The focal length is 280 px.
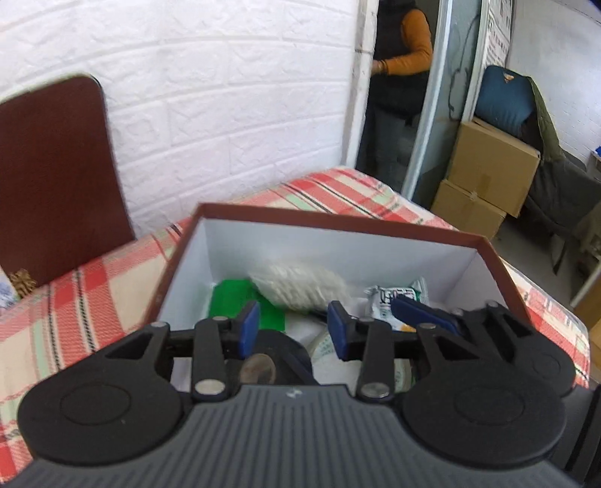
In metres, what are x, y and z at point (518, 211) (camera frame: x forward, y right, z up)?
(0.824, 0.875, 0.124)

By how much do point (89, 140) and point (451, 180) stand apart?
1163mm

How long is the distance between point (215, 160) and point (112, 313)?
10.17 inches

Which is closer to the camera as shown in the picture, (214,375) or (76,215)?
(214,375)

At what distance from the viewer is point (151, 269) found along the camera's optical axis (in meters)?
0.282

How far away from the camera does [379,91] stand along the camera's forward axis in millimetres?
1015

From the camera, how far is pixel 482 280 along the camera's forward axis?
22.2 cm

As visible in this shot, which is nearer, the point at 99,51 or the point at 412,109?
the point at 99,51

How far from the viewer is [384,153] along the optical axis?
3.946 ft

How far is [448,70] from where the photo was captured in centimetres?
72.5

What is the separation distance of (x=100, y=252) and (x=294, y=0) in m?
0.458

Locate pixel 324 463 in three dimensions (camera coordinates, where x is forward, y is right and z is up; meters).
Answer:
(0.040, 0.006, -0.040)

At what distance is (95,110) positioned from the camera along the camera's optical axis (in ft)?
0.722

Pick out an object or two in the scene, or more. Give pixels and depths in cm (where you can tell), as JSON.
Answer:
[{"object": "dark tape roll", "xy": [270, 356]}, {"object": "red plaid tablecloth", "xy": [75, 292], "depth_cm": 24.3}, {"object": "green packet", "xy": [233, 302], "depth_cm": 24.7}, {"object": "white packet", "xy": [390, 296]}]

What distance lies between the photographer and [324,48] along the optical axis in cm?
40.6

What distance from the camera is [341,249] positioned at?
0.803ft

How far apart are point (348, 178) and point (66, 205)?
0.442 metres

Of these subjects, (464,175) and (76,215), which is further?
(464,175)
